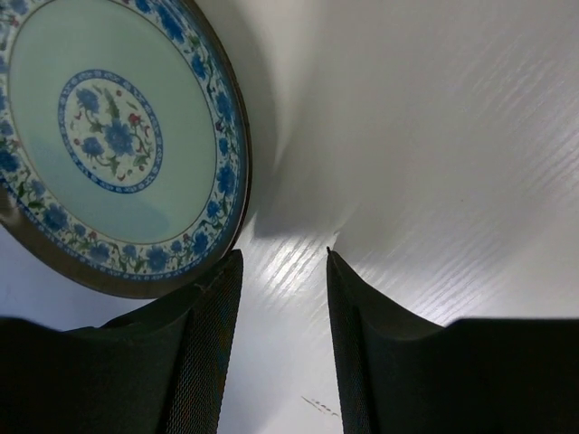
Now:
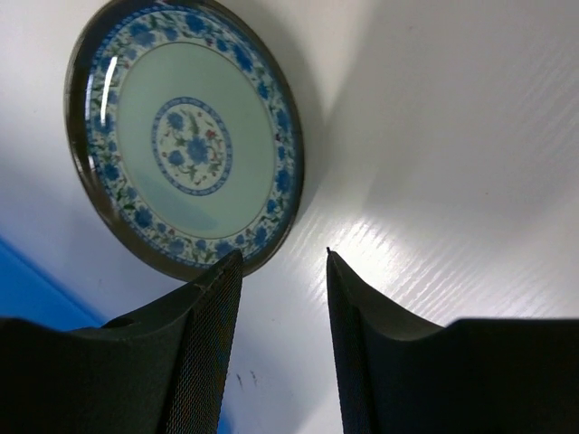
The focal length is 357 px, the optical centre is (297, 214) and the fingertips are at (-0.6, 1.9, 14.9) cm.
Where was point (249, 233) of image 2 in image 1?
[187, 239]
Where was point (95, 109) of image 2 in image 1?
out of view
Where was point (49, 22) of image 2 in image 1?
out of view
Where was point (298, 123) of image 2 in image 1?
[243, 112]
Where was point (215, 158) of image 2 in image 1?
[142, 149]
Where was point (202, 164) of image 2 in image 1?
[125, 155]
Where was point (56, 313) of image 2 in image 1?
out of view
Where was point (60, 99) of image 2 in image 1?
out of view
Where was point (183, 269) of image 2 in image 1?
[108, 281]
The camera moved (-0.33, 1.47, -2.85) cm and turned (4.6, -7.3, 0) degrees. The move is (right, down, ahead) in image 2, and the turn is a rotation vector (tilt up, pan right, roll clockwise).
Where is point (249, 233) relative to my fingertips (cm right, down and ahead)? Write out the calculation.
In image 1: (187, 239)
Lens distortion: small
With the camera's turn undone = (187, 239) rotated by (-4.6, 7.3, 0) degrees = (234, 267)
Parallax in y = 267 - 233 = 34 px
Pixels from centre = 267 - 214 = 53 px
Depth = (focal length * move down - pixels from centre * move ahead) / parallax = (357 * 1.47 - 53 * (-2.85)) / 34 = (524.79 - (-151.05)) / 34 = 675.84 / 34 = 19.9 cm
Right of the camera = (x - centre x) * depth / focal length = (249 - 297) * 19.9 / 357 = -2.7 cm
Down from the camera = (y - centre y) * depth / focal length = (233 - 214) * 19.9 / 357 = 1.1 cm
Offset = (right, down, depth) - fingertips = (-2.7, 1.1, 19.9) - (-0.6, 1.9, 14.9) = (-2.1, -0.8, 5.0) cm
Between the fingers? no
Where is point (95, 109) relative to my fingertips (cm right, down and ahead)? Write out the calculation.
In image 1: out of view, so can't triangulate
Depth ≈ 20.3 cm
Right of the camera ≈ -11.7 cm
Down from the camera ≈ -6.0 cm
Offset = (right, down, depth) - fingertips = (-11.7, -6.0, 20.3) - (-0.6, 1.9, 14.9) = (-11.1, -7.9, 5.4) cm
Between the fingers? no
